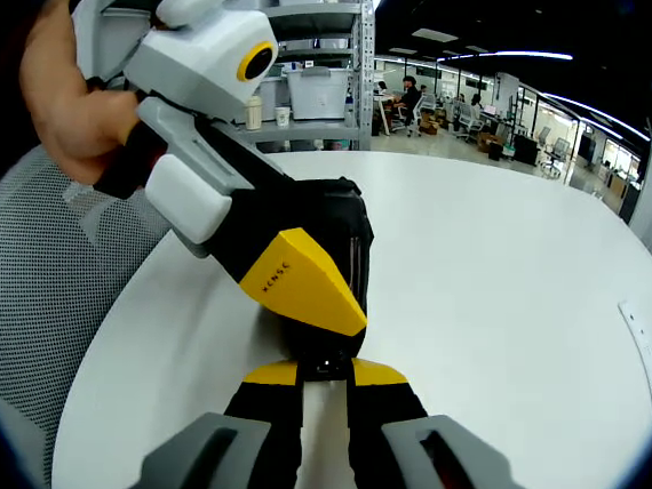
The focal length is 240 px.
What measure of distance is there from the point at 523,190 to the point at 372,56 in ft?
2.318

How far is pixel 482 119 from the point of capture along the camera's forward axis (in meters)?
3.679

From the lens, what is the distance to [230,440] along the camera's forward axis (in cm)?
4.8

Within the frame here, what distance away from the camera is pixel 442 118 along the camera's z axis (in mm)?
4450

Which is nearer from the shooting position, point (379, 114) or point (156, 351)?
point (156, 351)

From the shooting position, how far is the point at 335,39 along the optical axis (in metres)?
1.492

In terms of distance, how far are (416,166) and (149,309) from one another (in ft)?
1.485

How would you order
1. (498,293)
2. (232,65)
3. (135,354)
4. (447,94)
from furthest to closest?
(447,94) → (498,293) → (135,354) → (232,65)

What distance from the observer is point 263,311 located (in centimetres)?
16.5

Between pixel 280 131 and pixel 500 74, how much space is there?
243.19 inches

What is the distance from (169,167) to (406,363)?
0.503 feet

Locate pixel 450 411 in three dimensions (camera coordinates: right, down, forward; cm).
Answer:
(7.0, 9.5, 9.9)

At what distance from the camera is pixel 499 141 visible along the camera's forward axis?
3.358m

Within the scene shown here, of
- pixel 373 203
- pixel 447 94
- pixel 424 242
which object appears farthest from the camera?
pixel 447 94

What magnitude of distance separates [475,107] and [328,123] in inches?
181.69

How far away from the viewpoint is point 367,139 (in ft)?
2.889

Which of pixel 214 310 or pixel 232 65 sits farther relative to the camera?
pixel 214 310

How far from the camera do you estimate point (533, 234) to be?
0.234 metres

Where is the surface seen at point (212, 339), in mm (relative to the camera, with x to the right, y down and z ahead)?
(-78, 65, 143)

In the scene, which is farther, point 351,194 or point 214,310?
point 214,310

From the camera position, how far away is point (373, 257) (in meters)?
0.209

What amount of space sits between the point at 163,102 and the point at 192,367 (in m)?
0.150

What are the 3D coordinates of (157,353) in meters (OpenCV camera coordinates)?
(-0.120, 0.077, 0.128)
